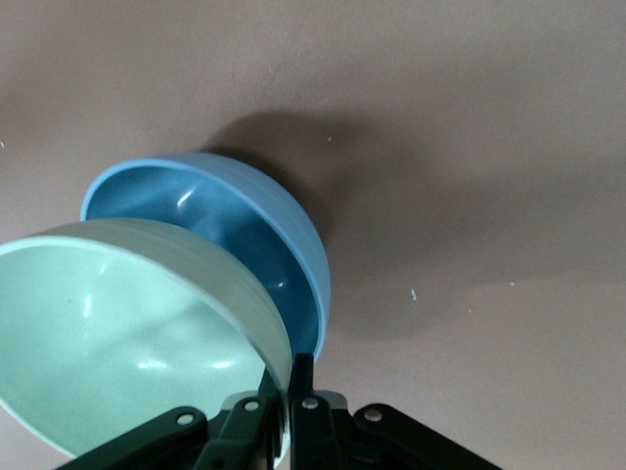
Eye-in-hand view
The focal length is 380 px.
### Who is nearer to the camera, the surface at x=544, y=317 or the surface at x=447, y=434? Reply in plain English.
Of the surface at x=544, y=317 and the surface at x=447, y=434, the shallower in depth is the surface at x=544, y=317.

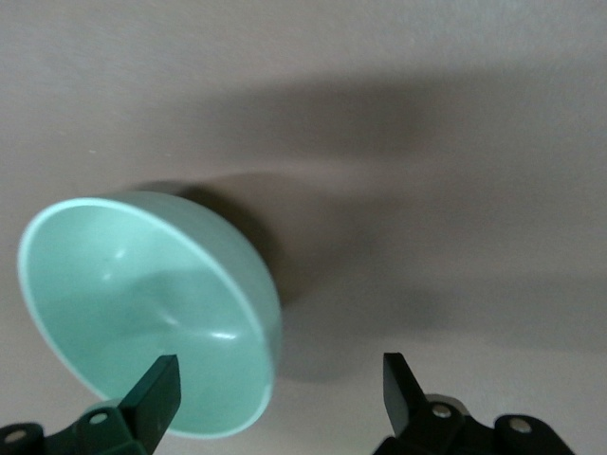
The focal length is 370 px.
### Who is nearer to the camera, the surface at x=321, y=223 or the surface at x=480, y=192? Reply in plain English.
Of the surface at x=321, y=223 and the surface at x=480, y=192, the shallower in depth is the surface at x=480, y=192.

